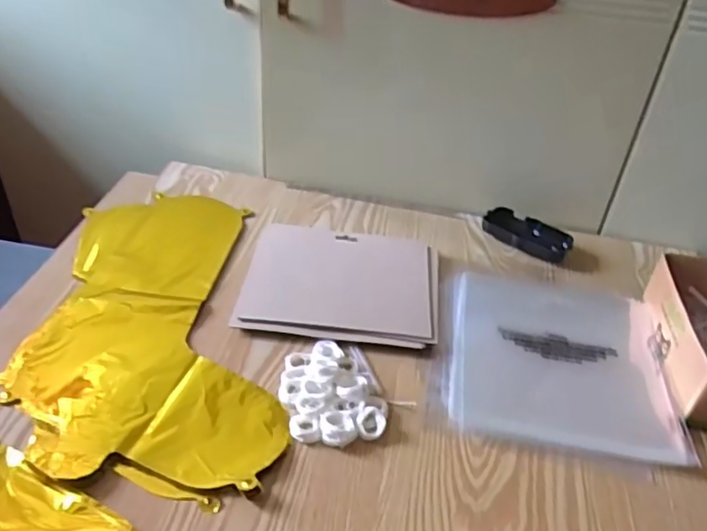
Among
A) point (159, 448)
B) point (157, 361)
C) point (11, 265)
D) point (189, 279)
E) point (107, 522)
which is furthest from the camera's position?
point (11, 265)

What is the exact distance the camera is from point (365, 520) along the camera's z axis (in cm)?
47.0

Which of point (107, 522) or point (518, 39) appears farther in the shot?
point (518, 39)

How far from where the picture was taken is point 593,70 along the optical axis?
73.5cm

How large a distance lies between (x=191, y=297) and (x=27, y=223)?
0.619 meters

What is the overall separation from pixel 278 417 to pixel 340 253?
9.39 inches

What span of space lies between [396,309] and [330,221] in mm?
191

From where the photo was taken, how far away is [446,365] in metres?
0.605

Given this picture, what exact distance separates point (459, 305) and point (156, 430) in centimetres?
33.6

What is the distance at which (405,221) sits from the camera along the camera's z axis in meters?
0.823

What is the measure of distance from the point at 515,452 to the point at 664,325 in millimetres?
227

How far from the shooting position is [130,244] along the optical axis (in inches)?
28.33

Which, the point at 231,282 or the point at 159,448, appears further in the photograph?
the point at 231,282

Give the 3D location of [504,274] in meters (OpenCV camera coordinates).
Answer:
(0.182, 0.011, 0.740)

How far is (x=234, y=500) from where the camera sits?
0.473 meters

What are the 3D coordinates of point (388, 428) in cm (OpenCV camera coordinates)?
(3.0, 14.2, 53.6)

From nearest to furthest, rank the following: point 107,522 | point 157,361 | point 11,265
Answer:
point 107,522
point 157,361
point 11,265

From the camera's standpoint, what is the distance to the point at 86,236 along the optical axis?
2.388 ft

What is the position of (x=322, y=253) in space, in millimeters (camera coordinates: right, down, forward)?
(-36, -14, 713)

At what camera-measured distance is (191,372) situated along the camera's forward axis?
1.864ft

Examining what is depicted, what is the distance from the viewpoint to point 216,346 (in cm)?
60.5

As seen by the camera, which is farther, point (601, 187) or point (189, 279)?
point (601, 187)

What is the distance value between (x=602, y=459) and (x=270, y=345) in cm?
32.1
